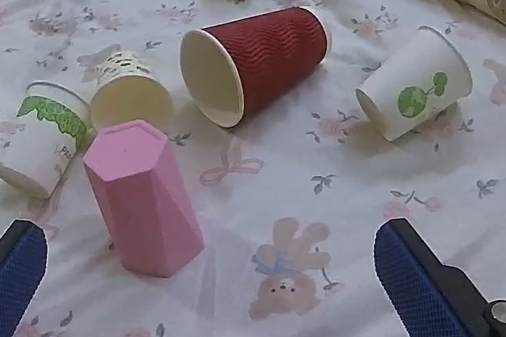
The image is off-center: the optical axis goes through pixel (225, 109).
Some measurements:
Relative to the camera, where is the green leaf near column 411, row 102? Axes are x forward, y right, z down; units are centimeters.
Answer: (30.3, 15.4, -0.2)
